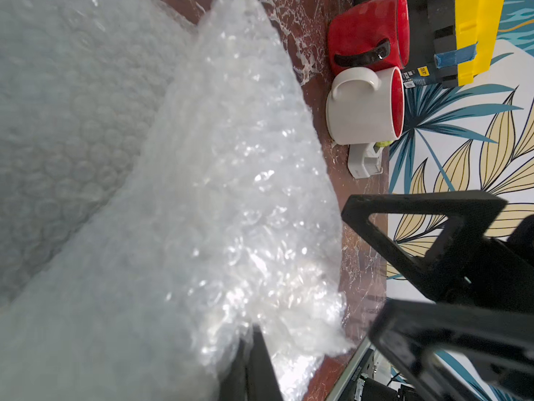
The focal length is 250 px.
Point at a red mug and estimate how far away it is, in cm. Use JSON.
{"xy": [368, 33], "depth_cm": 29.7}
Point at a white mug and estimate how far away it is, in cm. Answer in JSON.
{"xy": [366, 96], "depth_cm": 30.0}
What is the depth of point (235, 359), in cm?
7.4
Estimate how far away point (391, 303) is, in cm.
7.1
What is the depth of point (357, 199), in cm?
14.3
